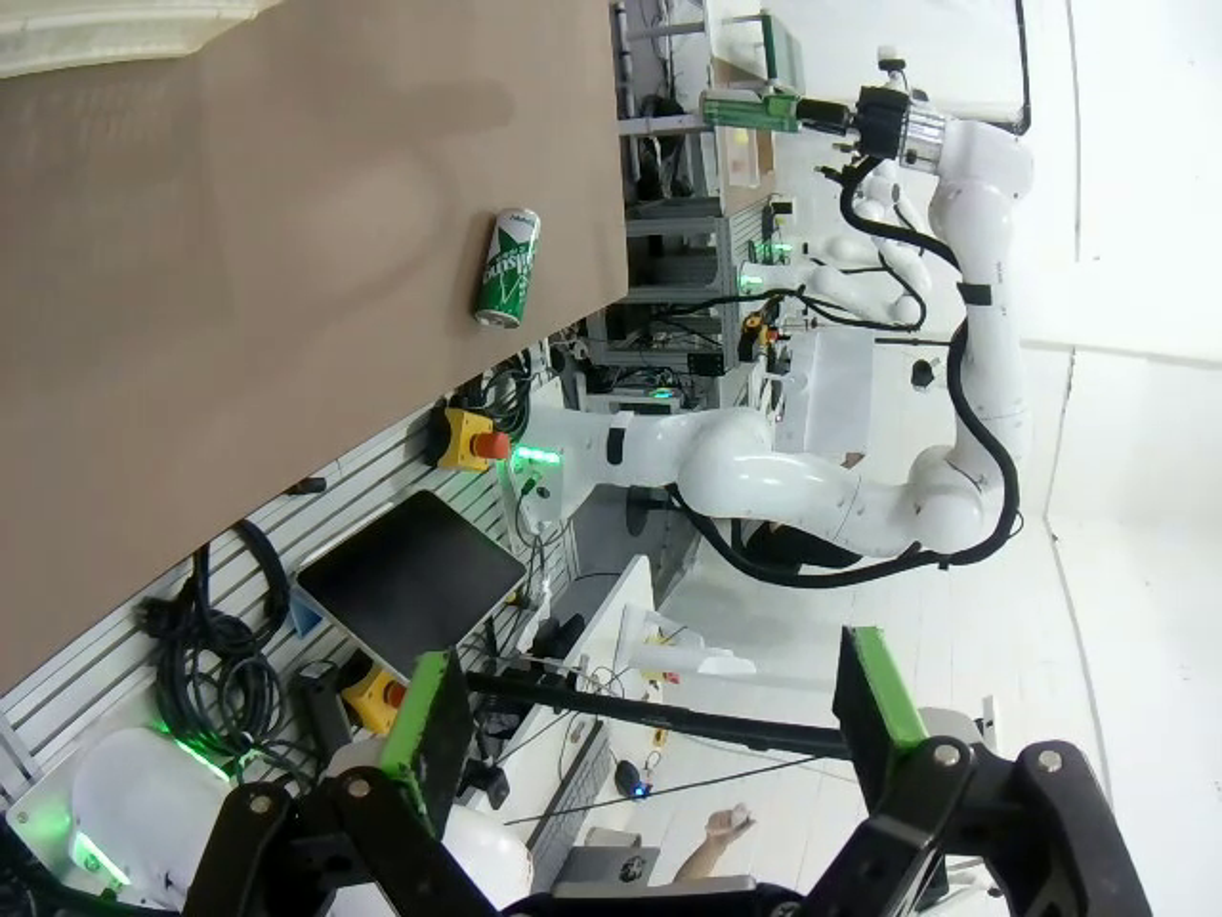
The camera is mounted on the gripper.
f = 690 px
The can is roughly 5.3 cm across.
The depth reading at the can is 73.1 cm.
